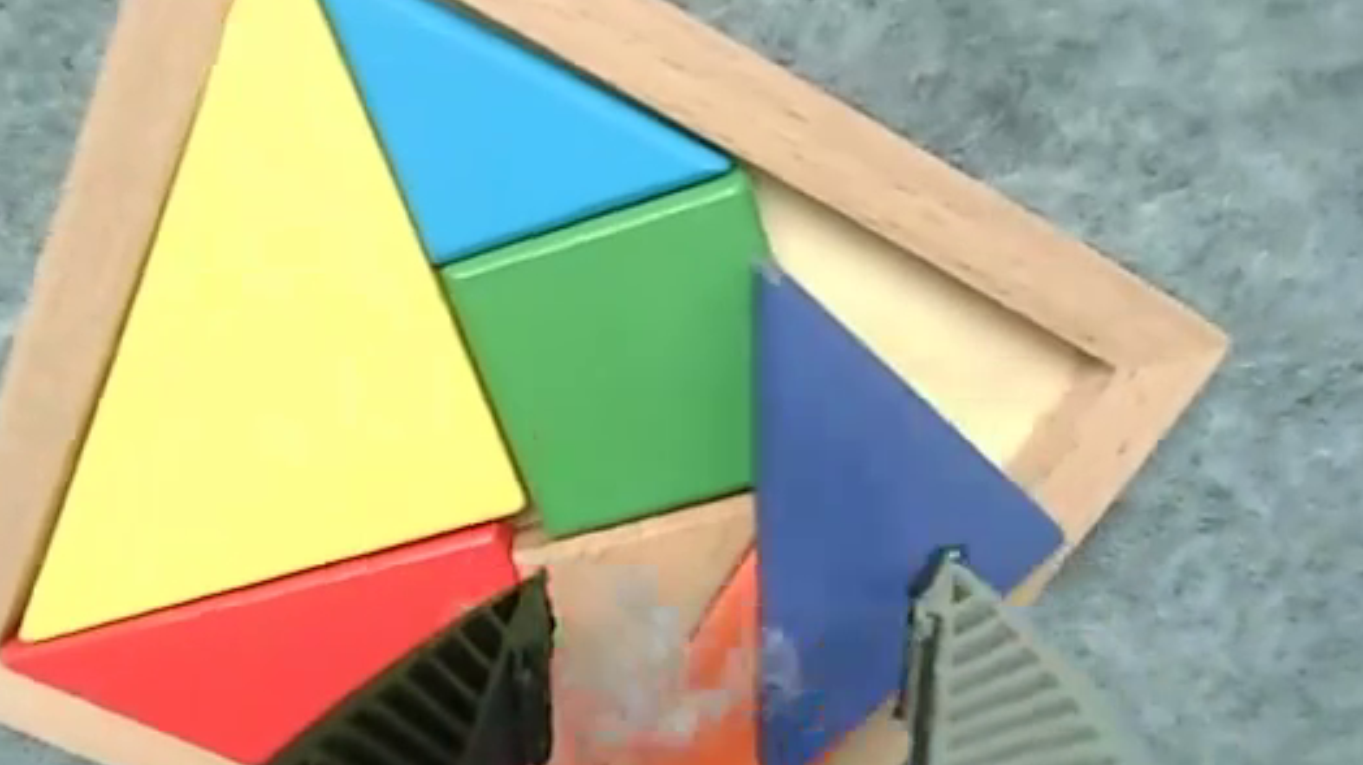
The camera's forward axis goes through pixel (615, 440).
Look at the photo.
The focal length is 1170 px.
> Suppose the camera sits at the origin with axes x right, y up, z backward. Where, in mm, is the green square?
(-1, 13, -131)
